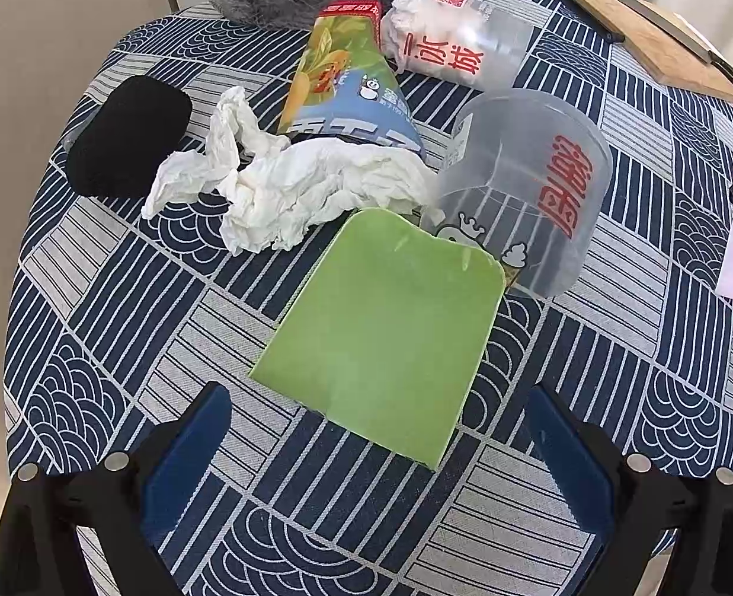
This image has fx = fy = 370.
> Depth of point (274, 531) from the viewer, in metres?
0.132 m
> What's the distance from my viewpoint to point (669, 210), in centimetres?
18.5 cm
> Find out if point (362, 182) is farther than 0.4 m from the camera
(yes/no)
no
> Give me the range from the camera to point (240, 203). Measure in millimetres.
149 mm
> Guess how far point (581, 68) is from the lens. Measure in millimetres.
238 mm
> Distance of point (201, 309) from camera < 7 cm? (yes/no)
no
